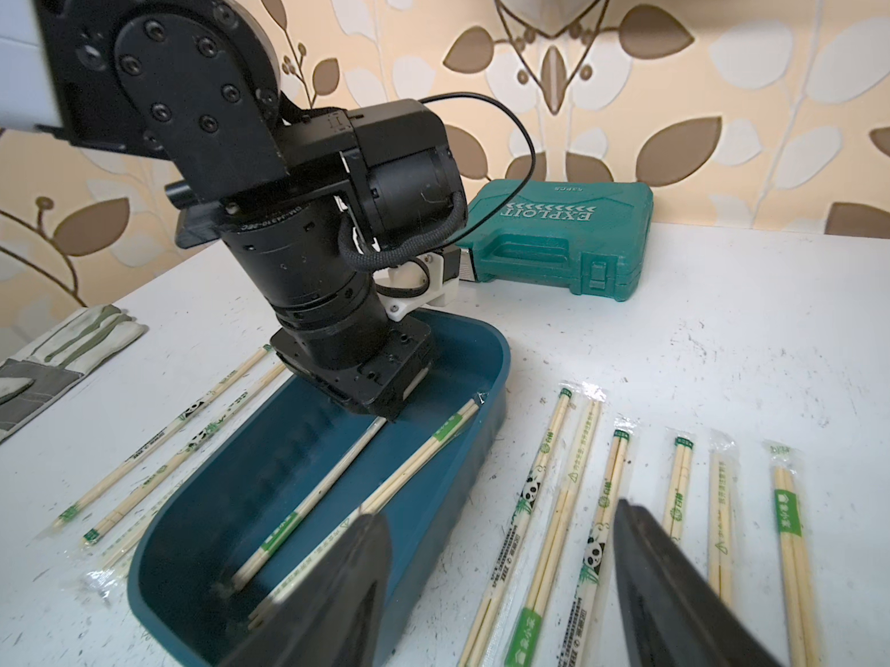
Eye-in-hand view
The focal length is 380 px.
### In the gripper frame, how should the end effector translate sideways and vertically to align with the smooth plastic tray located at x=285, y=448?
left: 17.3 cm, then down: 14.2 cm

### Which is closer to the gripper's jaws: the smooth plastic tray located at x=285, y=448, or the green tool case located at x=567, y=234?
closer: the smooth plastic tray

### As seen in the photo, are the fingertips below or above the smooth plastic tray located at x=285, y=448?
below

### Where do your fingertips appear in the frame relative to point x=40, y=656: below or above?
above

